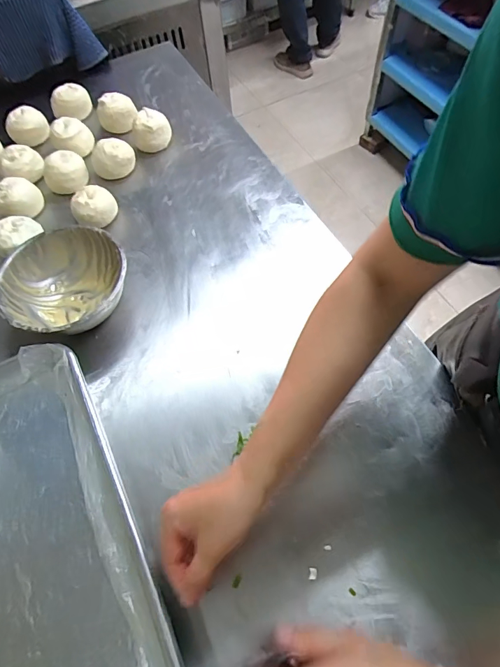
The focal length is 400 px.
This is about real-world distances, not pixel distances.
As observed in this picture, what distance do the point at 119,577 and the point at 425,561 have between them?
30.6 cm

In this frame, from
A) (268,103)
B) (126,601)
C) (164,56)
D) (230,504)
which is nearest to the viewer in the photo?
(230,504)

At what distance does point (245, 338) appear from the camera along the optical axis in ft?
1.81

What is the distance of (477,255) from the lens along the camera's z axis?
27.5cm

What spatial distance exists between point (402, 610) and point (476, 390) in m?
0.22

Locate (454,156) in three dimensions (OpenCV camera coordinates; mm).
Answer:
(123, -106, 240)

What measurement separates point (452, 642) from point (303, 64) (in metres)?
2.76

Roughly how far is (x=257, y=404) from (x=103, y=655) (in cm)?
29.1

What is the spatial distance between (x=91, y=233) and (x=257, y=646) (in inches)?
20.56

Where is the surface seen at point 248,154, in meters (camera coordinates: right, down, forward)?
(-0.003, -0.316, 0.702)

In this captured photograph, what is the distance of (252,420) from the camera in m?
0.48

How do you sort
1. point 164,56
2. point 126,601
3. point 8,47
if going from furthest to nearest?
1. point 164,56
2. point 8,47
3. point 126,601

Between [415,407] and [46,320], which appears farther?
[46,320]

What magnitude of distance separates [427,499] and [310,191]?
5.280 ft

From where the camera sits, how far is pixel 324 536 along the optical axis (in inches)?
16.34

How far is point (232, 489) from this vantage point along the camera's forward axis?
0.33m

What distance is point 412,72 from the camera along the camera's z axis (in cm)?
155.5

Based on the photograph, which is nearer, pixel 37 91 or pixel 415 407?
pixel 415 407

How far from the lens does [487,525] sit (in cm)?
40.6

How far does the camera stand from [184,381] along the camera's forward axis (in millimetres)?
519

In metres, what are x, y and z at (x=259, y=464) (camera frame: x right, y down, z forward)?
(0.008, 0.111, 0.333)

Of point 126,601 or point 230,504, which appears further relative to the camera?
point 126,601

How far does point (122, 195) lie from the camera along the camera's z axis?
680 millimetres
